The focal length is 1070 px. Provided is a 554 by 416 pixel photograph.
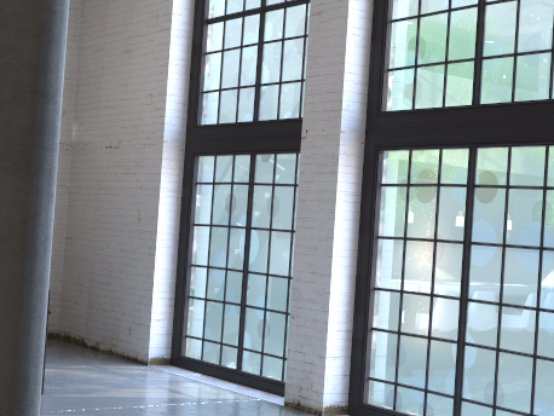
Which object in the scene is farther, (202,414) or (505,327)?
(202,414)

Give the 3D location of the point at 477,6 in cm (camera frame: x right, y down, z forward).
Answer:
(151, -152, 798)

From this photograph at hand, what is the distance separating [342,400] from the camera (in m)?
8.84

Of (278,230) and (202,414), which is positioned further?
(278,230)

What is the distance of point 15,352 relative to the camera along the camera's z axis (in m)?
3.07

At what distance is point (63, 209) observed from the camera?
1315 centimetres

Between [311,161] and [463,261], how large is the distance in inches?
71.0

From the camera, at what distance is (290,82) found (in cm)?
997

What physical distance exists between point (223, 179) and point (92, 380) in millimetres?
2339

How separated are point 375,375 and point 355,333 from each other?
1.29 ft

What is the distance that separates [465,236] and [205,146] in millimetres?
3922

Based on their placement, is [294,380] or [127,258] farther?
[127,258]

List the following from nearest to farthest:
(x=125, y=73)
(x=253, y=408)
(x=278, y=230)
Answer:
(x=253, y=408)
(x=278, y=230)
(x=125, y=73)

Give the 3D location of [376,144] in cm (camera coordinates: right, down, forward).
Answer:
(82, -52, 878)

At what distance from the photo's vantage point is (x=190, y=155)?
11.3m

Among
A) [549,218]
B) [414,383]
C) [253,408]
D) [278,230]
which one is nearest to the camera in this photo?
[549,218]

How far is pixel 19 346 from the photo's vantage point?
3083 mm

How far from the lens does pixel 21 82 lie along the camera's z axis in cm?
305

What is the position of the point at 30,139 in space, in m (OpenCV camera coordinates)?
(-0.68, -0.19, 3.08)

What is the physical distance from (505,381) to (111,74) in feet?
21.6

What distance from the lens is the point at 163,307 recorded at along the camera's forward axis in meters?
11.3

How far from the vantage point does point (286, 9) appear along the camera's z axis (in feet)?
33.2

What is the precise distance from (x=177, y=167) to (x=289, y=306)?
238 cm
